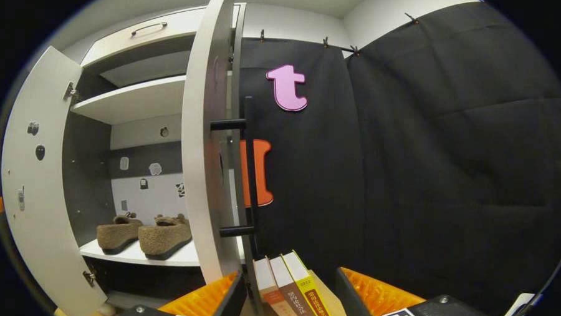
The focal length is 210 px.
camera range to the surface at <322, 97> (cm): 93.0
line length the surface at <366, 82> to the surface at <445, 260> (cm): 104.9
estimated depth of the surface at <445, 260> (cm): 45.9
